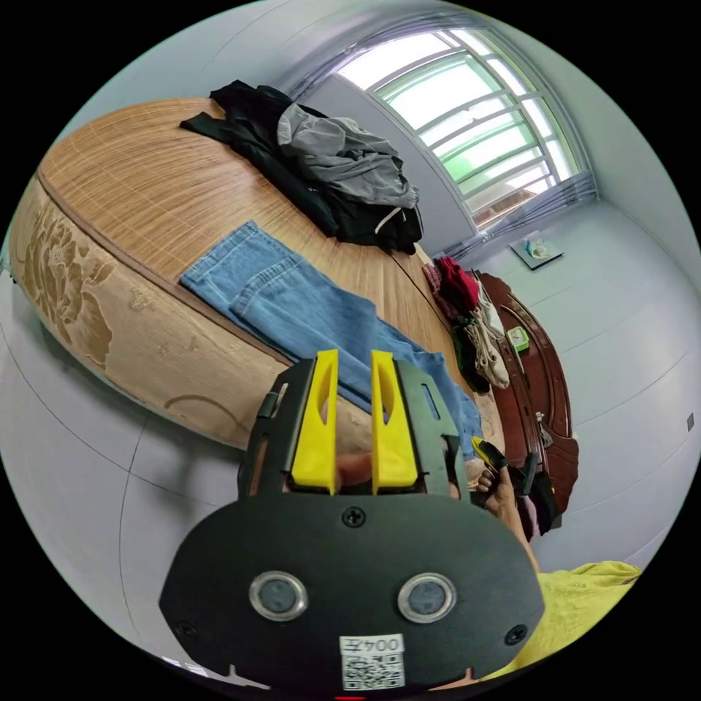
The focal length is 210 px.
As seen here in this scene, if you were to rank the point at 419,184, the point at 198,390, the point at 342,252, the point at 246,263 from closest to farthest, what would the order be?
the point at 198,390, the point at 246,263, the point at 342,252, the point at 419,184

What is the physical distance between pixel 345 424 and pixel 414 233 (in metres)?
1.202

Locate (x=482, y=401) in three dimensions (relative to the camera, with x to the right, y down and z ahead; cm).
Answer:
(96.9, 32.8, 134.4)

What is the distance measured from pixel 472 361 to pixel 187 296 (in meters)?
1.464

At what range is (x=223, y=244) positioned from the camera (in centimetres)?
30.6

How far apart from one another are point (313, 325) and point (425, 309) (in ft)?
2.972

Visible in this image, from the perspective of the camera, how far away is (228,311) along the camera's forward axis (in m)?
0.278

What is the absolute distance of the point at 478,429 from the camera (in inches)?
38.06

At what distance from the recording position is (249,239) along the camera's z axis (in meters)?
0.361

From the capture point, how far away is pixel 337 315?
46.5 cm

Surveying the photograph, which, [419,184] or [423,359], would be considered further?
[419,184]

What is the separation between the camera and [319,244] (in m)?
0.574

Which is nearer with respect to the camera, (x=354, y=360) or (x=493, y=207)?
(x=354, y=360)

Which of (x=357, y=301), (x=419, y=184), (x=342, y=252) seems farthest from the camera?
(x=419, y=184)

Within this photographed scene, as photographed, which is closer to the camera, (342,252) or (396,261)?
(342,252)

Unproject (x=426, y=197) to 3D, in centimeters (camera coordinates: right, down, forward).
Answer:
(101.5, -220.1, 223.9)

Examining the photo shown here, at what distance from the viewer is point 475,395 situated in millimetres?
1324

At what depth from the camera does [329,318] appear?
0.456 m

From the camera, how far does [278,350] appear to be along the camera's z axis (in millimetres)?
331

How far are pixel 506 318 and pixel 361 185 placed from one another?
81.18 inches

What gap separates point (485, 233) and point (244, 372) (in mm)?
3575

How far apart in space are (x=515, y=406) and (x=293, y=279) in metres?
1.780

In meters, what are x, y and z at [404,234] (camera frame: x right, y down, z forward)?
(0.299, -0.698, 1.038)
